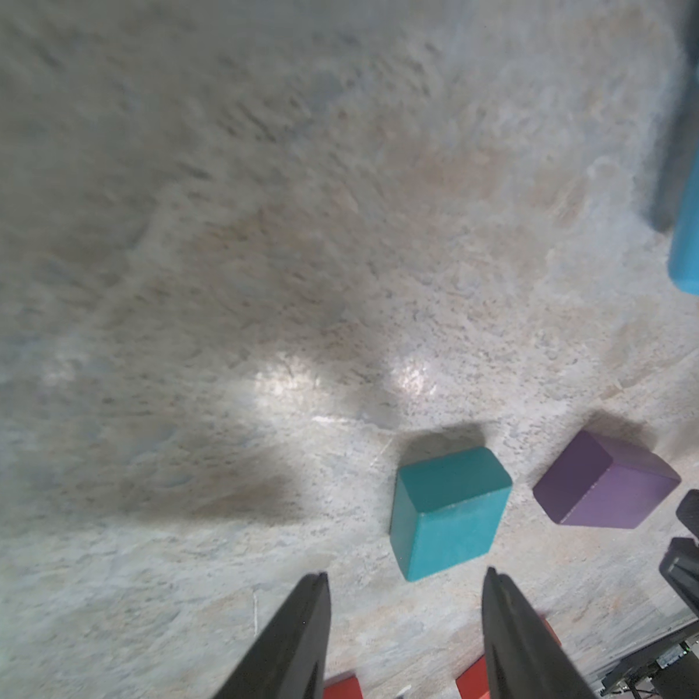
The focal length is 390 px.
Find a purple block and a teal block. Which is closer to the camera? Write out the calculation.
Purple block: pixel (607, 482), depth ≈ 12.9 cm
Teal block: pixel (452, 491), depth ≈ 10.2 cm
Depths: 10.2 < 12.9
Closer to the camera: teal block
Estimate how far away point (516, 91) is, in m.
0.07
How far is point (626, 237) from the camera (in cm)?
9.3
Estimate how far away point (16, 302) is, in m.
0.05
